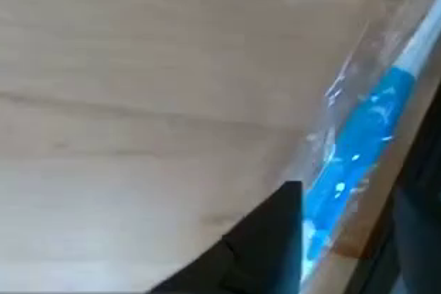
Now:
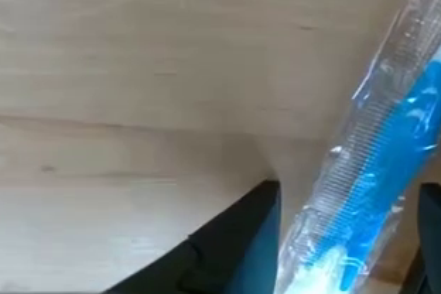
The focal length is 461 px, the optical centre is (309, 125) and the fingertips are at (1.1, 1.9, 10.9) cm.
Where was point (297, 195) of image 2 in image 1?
[272, 176]
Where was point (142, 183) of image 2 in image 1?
[138, 159]
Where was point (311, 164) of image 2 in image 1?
[287, 149]
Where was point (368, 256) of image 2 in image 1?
[331, 231]
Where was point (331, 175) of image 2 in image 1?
[305, 160]
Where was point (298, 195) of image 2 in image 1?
[273, 176]
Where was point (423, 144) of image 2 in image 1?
[382, 136]
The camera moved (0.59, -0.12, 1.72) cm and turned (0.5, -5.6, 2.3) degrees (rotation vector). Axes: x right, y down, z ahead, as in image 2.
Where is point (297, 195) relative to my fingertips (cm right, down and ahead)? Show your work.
Same point in image 1: (272, 176)
Lens distortion: small
Corrected for the turn = (272, 176) rotated by (-0.5, 5.6, -2.3) degrees = (319, 180)
Shift in x = 319 − 297 = 22 px
Pixels from centre = 319 − 309 = 10 px
Depth = (focal length × move right − pixels from centre × move ahead) / shift = (461 × 0.59 − 10 × 1.72) / 22 = (271.99 − 17.2) / 22 = 254.79 / 22 = 11.6 cm
Right of the camera = (x − centre x) × depth / focal length = (297 − 309) × 11.6 / 461 = -0.3 cm
Down from the camera = (y − centre y) × depth / focal length = (195 − 125) × 11.6 / 461 = 1.8 cm
Offset = (right, down, depth) − fingertips = (-0.3, 1.8, 11.6) − (1.1, 1.9, 10.9) = (-1.4, -0.1, 0.7) cm
Between the fingers? maybe
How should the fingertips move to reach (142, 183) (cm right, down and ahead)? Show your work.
Same point in image 1: (138, 159)
Lens distortion: small
Corrected for the turn = (138, 159) rotated by (-0.5, 5.6, -2.3) degrees = (189, 168)
Shift in x = 189 − 142 = 47 px
Pixels from centre = 189 − 309 = -120 px
Depth = (focal length × move right − pixels from centre × move ahead) / shift = (461 × 0.59 − (-120) × 1.72) / 47 = (271.99 − (-206.4)) / 47 = 478.39 / 47 = 10.2 cm
Right of the camera = (x − centre x) × depth / focal length = (142 − 309) × 10.2 / 461 = -3.7 cm
Down from the camera = (y − centre y) × depth / focal length = (183 − 125) × 10.2 / 461 = 1.3 cm
Offset = (right, down, depth) − fingertips = (-3.7, 1.3, 10.2) − (1.1, 1.9, 10.9) = (-4.8, -0.6, -0.7) cm
Between the fingers? maybe
